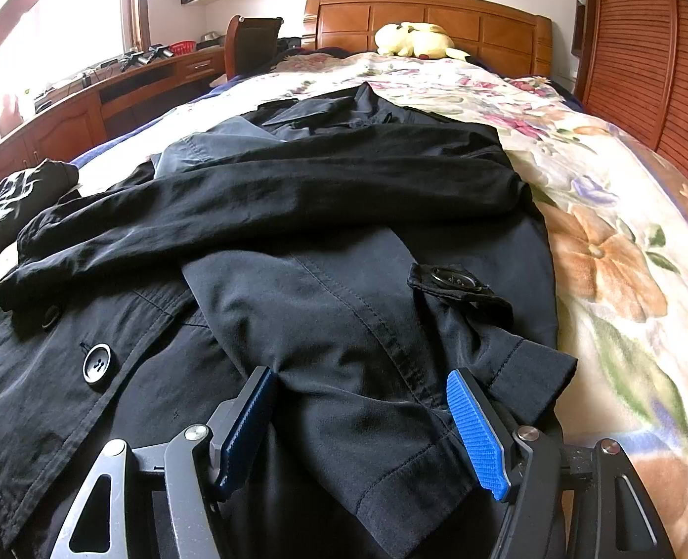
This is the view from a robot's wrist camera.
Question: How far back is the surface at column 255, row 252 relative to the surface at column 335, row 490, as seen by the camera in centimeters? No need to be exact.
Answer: 8 cm.

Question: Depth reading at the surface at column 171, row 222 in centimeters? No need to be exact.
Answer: 18 cm.

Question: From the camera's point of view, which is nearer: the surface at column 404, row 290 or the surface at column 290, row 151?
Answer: The surface at column 404, row 290.

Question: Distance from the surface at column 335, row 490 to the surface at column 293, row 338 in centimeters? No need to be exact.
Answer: 6 cm.

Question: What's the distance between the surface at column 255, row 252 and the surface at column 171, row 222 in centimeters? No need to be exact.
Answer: 7 cm.

